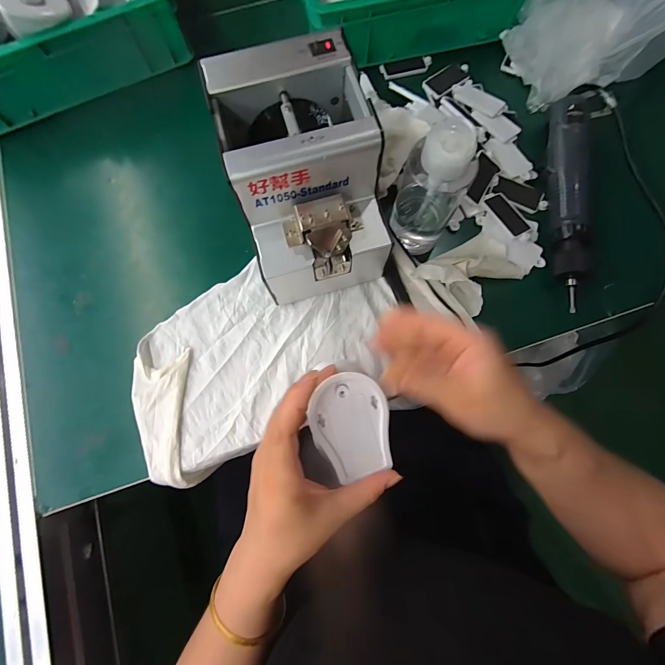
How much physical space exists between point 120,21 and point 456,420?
572 mm

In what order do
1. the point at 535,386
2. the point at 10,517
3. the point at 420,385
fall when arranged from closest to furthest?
1. the point at 420,385
2. the point at 10,517
3. the point at 535,386

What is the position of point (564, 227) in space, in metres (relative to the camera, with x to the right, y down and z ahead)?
(0.255, -0.116, 0.353)

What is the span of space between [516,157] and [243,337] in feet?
1.298

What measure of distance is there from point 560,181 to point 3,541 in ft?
2.275

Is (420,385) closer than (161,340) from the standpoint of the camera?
Yes

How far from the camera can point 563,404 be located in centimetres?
103.9

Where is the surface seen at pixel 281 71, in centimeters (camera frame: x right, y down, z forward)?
(-4.3, -21.9, 27.0)

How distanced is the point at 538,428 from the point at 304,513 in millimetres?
181

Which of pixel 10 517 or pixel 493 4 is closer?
pixel 10 517

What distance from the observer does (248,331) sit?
14.20 inches

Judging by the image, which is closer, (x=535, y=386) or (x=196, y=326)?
(x=196, y=326)

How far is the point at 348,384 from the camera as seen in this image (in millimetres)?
252

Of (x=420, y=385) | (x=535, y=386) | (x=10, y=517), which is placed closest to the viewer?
(x=420, y=385)

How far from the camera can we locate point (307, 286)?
35.8cm

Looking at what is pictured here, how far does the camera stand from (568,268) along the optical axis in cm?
35.1

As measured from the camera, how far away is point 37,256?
42.9cm

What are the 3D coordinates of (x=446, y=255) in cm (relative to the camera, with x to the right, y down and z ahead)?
(13.0, -8.8, 36.8)

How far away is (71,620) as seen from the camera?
31.8 centimetres

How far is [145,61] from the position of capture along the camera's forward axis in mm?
421

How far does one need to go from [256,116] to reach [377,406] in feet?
0.918

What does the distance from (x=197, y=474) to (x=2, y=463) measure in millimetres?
190

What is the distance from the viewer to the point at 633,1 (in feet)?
1.153
